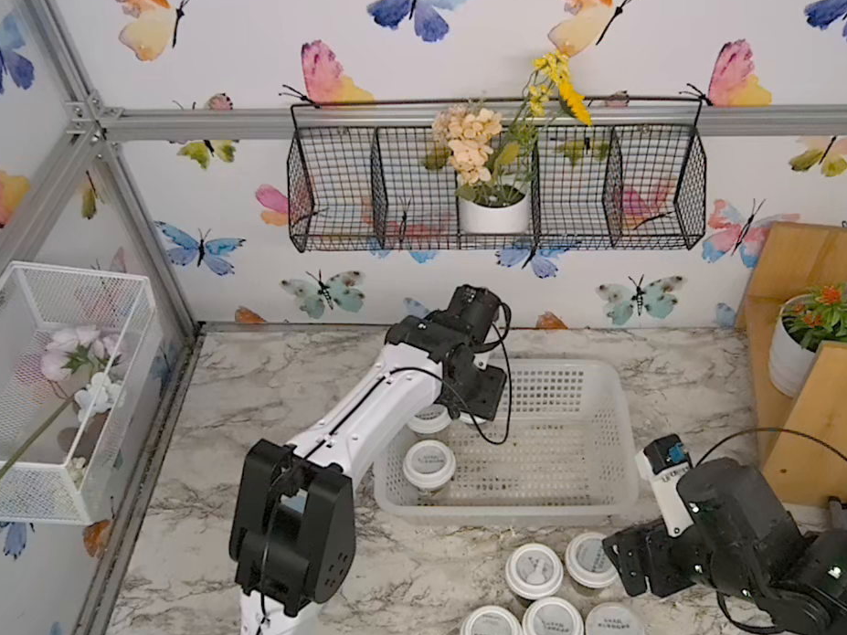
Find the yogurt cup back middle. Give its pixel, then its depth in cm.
(532, 570), 87.1 cm
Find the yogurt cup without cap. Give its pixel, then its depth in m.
(614, 631), 0.838 m
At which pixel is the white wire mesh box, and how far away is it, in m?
(47, 393), 0.750 m
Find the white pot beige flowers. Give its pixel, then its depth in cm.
(491, 154), 84.1 cm
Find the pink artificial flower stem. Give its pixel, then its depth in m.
(80, 365), 0.766 m
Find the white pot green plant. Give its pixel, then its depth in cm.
(804, 321), 94.3 cm
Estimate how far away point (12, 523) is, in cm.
83.3
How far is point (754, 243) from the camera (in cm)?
112.6
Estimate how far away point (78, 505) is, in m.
0.648
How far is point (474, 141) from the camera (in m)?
0.828
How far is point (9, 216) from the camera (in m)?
0.809
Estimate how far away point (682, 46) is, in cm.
90.8
